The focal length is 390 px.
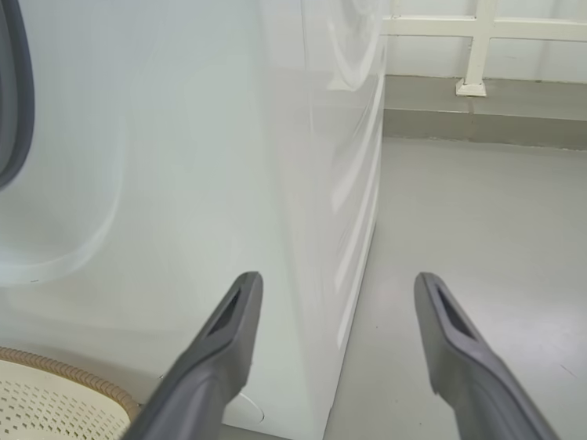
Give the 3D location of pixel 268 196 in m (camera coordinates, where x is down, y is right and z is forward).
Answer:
(-0.011, -0.012, 0.182)

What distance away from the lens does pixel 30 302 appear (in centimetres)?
33.4

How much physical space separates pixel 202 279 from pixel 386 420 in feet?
0.984

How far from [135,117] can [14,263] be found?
239mm

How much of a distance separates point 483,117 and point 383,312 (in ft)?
1.792

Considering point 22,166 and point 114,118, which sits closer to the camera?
point 114,118

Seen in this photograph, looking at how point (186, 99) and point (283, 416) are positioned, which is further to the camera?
point (283, 416)

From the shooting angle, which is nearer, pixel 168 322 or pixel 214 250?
pixel 214 250

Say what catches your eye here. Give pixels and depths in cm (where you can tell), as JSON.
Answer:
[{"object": "grey rubber ring", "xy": [16, 95]}, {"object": "washing machine", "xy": [201, 135], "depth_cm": 17.1}]

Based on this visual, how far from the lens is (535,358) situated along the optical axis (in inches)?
17.60

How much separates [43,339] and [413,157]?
70.8cm

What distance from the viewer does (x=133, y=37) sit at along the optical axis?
150 mm

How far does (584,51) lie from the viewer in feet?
2.793

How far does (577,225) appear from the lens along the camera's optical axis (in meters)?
0.615

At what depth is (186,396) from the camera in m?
0.065

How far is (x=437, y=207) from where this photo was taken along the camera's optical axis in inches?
27.02

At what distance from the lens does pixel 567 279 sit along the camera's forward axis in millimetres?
533

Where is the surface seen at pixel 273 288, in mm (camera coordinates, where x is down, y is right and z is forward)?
(40, -12, 226)
